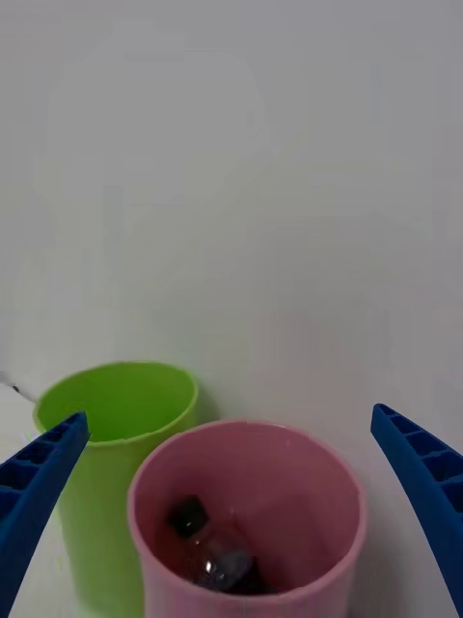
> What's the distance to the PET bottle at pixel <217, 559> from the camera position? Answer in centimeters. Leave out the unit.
32.2
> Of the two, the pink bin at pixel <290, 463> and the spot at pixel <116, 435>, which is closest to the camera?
pink bin at pixel <290, 463>
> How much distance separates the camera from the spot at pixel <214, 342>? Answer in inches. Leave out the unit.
16.7
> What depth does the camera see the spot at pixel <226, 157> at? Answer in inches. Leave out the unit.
14.0
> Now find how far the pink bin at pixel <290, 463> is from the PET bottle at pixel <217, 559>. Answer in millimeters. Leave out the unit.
102
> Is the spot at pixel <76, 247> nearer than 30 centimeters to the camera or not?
no
